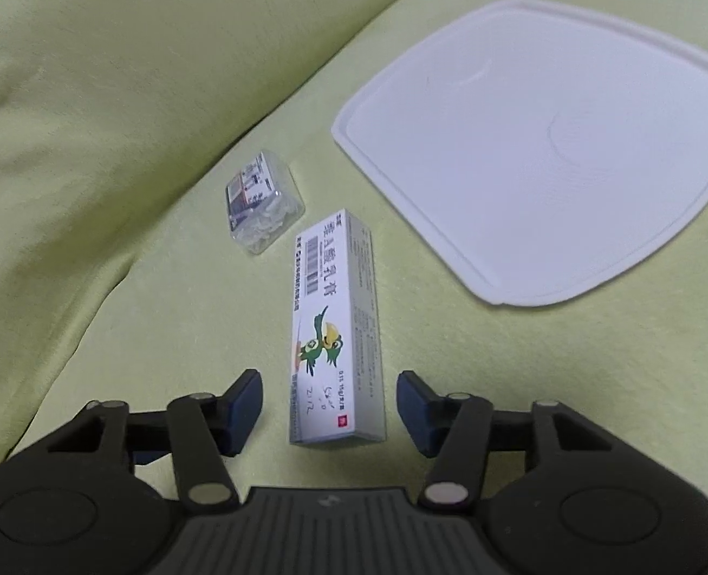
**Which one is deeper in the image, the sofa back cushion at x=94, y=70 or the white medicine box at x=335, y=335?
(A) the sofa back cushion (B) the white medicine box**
(A)

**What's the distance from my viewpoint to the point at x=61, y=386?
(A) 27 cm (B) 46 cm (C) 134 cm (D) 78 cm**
(B)

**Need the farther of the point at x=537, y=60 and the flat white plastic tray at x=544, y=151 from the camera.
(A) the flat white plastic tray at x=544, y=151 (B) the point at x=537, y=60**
(B)

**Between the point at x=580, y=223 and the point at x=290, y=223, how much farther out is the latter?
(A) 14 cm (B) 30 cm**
(A)

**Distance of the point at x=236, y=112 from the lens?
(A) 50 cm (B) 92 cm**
(A)

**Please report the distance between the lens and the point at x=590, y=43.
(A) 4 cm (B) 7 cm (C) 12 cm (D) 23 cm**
(D)

